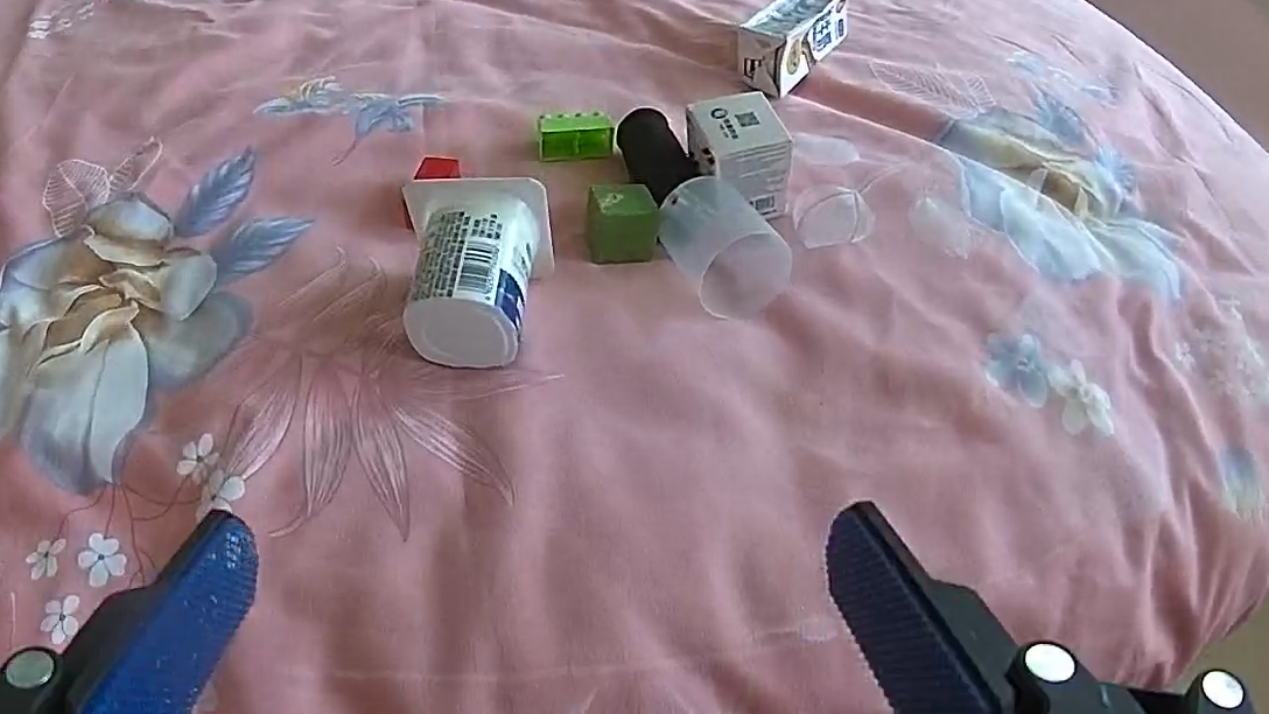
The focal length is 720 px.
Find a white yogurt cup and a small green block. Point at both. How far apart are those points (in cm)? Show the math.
White yogurt cup: at (483, 235), depth: about 28.6 cm
Small green block: at (619, 214), depth: about 33.7 cm
Offset in the image plane: about 6.2 cm
Depth offset = 33.7 - 28.6 = 5.1 cm
Distance = sqrt(offset in the image plane^2 + depth offset^2) = sqrt(6.2^2 + 5.1^2) = 8.0 cm
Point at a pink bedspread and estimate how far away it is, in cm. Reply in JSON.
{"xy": [88, 272], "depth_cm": 34.8}
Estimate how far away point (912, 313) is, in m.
0.313
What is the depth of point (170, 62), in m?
0.512
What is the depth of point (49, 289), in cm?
34.0
